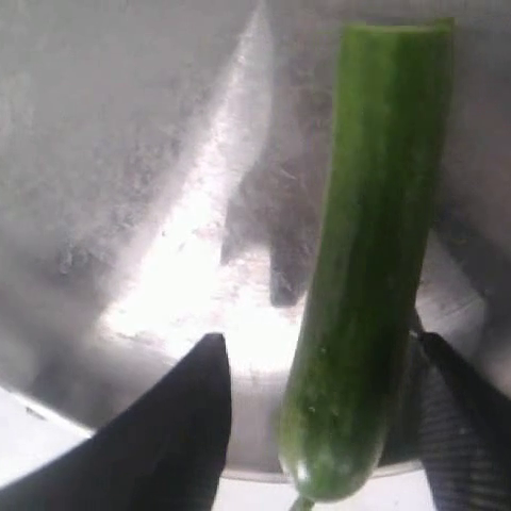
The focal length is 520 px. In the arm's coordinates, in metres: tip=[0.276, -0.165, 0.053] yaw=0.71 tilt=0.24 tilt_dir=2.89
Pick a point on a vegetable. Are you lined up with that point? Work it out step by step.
Vegetable: at (374, 245)
Going straight down, the gripper lands at: (321, 371)
Offset right in the picture ≈ 0.012 m
Offset up in the picture ≈ 0.032 m
Picture right, in the arm's axes = (cos(yaw), sin(yaw)) = (cos(0.71), sin(0.71)) = (0.758, 0.652)
Picture up, in the arm's axes = (-sin(yaw), cos(yaw)) = (-0.652, 0.758)
Move = offset right × picture right + offset up × picture up = 0.012 × (0.758, 0.652) + 0.032 × (-0.652, 0.758) = (-0.012, 0.032) m
Goal = tip + move = (0.276, -0.165) + (-0.012, 0.032) = (0.264, -0.133) m
Distance to move = √((-0.012)² + 0.032²) = 0.034 m
Lined up (within 0.02 m)? 0.034 ≥ 0.02, so no
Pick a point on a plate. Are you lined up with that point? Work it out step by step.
Plate: at (114, 160)
Going straight down, the gripper lands at: (321, 371)
Offset right in the picture ≈ -0.065 m
Offset up in the picture ≈ 0.047 m
Picture right, in the arm's axes = (cos(yaw), sin(yaw)) = (cos(0.71), sin(0.71)) = (0.758, 0.652)
Picture up, in the arm's axes = (-sin(yaw), cos(yaw)) = (-0.652, 0.758)
Move = offset right × picture right + offset up × picture up = -0.065 × (0.758, 0.652) + 0.047 × (-0.652, 0.758) = (-0.080, -0.007) m
Goal = tip + move = (0.276, -0.165) + (-0.080, -0.007) = (0.196, -0.172) m
Distance to move = √((-0.080)² + (-0.007)²) = 0.080 m
Lined up (within 0.02 m)? 0.080 ≥ 0.02, so no
